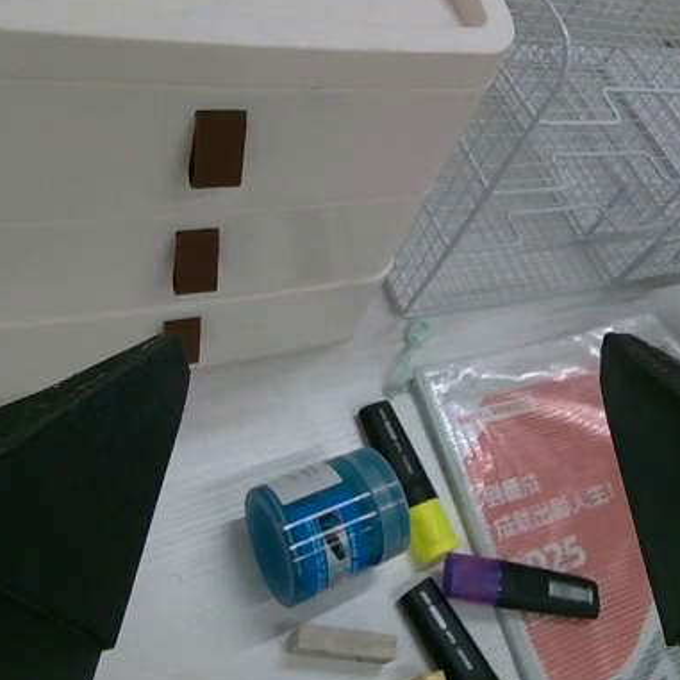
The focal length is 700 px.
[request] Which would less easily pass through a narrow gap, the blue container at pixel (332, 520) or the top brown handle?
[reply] The blue container.
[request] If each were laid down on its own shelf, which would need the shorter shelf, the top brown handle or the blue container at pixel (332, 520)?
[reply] The top brown handle.
